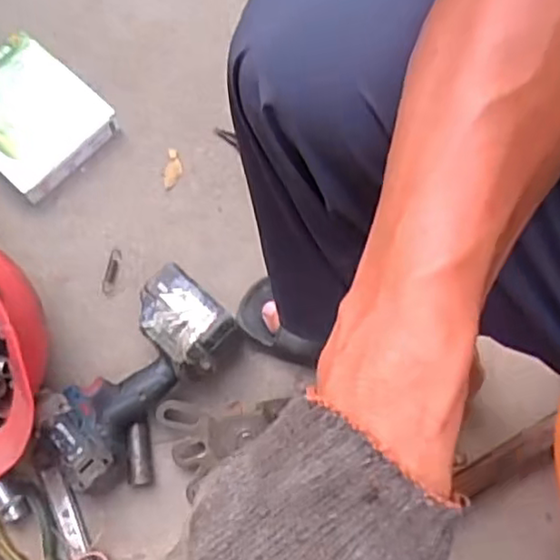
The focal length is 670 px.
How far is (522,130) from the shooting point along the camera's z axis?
265 millimetres

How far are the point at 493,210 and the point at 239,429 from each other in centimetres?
46.8

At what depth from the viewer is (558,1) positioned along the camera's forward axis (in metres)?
0.270

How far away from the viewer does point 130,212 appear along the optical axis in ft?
2.682

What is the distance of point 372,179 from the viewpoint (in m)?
0.347

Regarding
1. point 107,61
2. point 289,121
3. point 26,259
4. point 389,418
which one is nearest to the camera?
point 389,418

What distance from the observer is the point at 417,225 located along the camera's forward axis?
0.260m

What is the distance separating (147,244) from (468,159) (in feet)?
1.958

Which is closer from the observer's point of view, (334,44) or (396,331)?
(396,331)

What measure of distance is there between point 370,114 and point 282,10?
66mm

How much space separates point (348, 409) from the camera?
0.246 m

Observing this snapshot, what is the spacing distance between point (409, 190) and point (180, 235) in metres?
0.577

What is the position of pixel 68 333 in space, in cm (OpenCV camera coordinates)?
(-24.9, 6.4, 78.0)

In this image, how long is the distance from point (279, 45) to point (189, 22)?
0.650 metres

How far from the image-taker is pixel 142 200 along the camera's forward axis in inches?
32.74

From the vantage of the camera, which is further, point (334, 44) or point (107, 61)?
point (107, 61)

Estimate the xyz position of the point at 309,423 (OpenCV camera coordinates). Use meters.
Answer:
(0.011, 0.054, 0.247)

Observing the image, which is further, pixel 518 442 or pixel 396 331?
pixel 518 442

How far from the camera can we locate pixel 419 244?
257 mm

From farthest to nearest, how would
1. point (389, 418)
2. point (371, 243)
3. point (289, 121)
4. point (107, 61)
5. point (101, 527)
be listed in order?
1. point (107, 61)
2. point (101, 527)
3. point (289, 121)
4. point (371, 243)
5. point (389, 418)

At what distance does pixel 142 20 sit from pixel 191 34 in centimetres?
7.5

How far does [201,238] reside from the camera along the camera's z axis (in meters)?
0.822

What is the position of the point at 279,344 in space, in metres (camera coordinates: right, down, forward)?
(-0.001, 0.074, 0.750)
